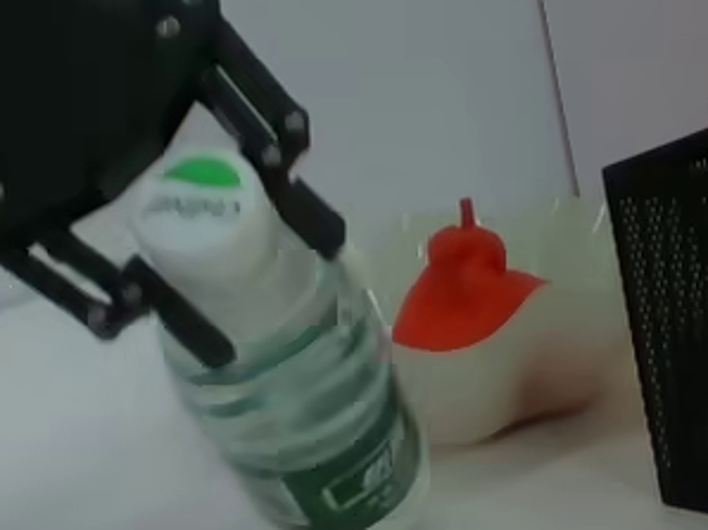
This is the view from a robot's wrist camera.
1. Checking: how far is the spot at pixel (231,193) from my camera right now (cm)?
36.7 centimeters
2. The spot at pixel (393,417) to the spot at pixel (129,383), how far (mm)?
342 millimeters
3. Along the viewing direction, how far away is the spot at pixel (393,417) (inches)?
16.7 inches
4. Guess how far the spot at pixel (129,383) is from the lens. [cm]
74.0 centimeters
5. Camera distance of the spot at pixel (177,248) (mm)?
364 millimeters
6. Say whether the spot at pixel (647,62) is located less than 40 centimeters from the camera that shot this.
no
